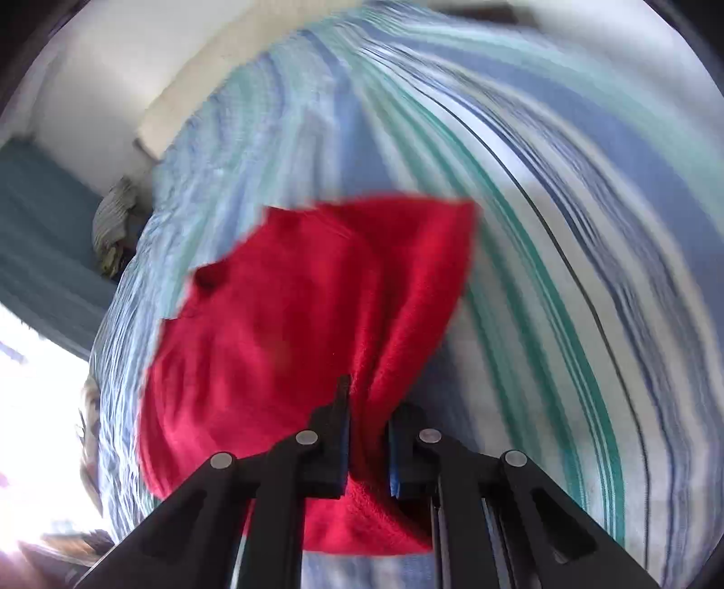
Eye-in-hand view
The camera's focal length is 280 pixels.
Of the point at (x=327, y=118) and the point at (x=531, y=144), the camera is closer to the point at (x=531, y=144).
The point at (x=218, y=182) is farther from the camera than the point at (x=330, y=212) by 375 mm.
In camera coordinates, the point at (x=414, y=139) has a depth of 225 mm.
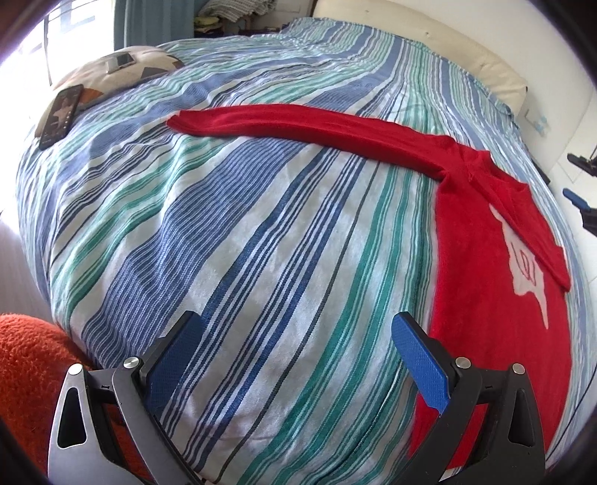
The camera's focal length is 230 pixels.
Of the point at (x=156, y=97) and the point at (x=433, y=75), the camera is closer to the point at (x=156, y=97).
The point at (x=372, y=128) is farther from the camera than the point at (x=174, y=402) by 170 mm.
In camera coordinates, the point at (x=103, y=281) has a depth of 113 mm.
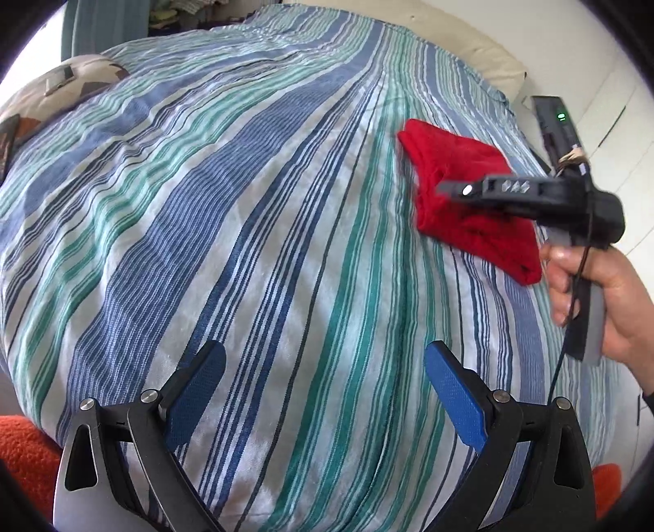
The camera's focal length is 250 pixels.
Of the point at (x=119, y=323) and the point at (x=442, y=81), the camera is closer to the point at (x=119, y=323).
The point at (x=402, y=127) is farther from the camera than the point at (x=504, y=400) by 272 mm.
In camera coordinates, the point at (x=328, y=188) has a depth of 202 mm.
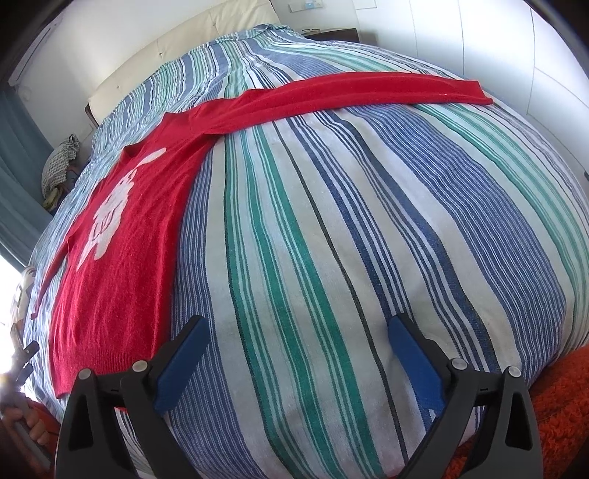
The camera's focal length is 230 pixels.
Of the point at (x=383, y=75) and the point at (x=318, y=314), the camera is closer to the point at (x=318, y=314).
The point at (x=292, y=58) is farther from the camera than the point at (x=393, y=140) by 208 mm.
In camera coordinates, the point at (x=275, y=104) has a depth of 220 mm.
